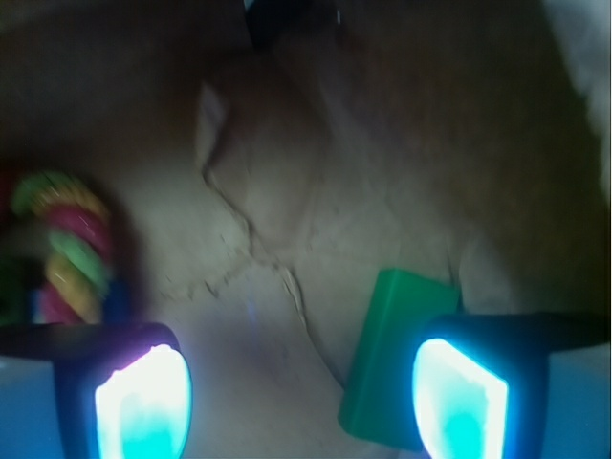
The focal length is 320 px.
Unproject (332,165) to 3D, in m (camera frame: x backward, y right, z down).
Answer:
(-0.148, 0.019, -0.032)

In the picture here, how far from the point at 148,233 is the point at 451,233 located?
13.9cm

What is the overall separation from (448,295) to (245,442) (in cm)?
10.2

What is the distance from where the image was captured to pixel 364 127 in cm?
14.8

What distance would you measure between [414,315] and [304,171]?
7.8 centimetres

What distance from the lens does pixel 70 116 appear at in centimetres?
12.7

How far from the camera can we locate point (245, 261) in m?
0.14

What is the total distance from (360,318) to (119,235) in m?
0.11

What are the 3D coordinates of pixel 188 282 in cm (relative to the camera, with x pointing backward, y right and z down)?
(-13.3, -4.3, 2.1)

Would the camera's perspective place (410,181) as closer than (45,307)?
No

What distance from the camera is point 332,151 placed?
149 mm

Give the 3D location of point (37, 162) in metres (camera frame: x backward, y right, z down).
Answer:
(-0.128, -0.109, -0.031)

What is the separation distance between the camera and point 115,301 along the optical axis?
0.12 metres

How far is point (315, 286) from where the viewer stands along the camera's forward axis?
0.14m

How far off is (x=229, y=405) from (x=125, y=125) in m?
0.13

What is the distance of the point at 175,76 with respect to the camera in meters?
0.14

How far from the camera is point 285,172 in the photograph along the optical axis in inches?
5.70

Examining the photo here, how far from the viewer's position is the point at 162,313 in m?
0.13

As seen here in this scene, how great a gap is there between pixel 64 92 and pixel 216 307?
0.11m

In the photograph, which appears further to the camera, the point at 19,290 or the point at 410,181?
the point at 410,181

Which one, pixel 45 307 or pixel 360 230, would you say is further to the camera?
pixel 360 230
